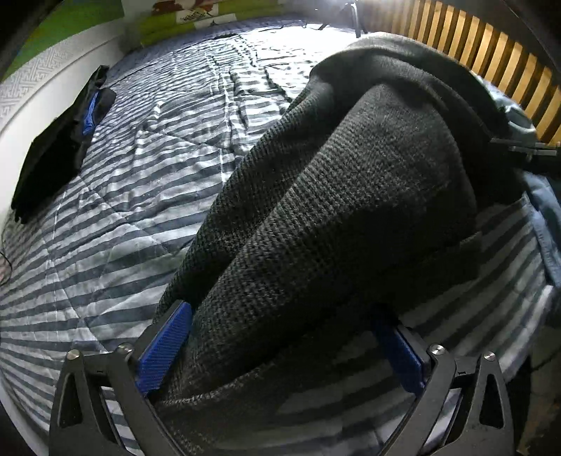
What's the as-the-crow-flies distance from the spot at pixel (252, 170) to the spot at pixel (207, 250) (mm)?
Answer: 49
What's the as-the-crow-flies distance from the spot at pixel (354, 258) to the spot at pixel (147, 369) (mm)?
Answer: 89
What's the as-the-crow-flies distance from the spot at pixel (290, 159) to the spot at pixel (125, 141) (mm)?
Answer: 237
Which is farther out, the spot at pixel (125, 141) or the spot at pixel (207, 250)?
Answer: spot at pixel (125, 141)
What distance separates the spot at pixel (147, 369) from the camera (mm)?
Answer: 58
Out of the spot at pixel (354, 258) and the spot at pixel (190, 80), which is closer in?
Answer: spot at pixel (354, 258)
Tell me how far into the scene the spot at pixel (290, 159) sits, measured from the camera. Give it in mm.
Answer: 116
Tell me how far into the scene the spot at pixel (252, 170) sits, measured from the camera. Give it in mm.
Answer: 115
